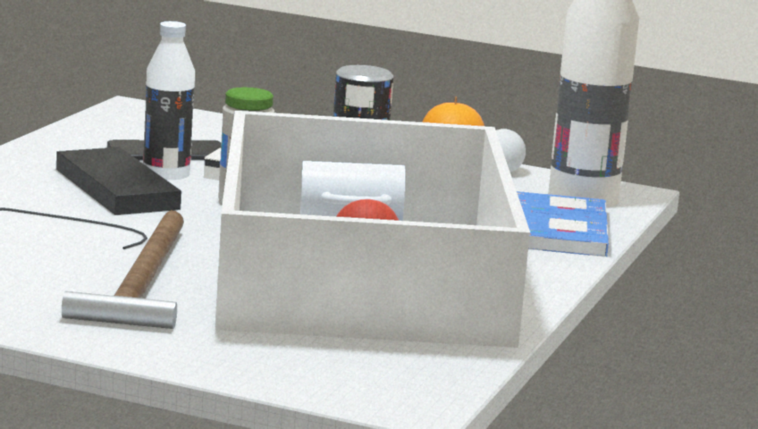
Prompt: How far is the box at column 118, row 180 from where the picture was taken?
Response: 240 cm

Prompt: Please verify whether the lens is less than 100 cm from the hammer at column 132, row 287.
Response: no

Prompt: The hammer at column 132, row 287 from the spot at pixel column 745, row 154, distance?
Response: 406 cm

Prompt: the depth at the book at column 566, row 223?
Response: 239 cm

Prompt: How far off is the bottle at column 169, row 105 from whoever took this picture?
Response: 247 cm

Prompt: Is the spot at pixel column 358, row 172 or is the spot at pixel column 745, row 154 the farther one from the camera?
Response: the spot at pixel column 745, row 154

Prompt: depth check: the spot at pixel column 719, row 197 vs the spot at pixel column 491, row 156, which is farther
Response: the spot at pixel column 719, row 197

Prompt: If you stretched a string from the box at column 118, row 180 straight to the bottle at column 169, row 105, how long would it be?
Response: 13 cm

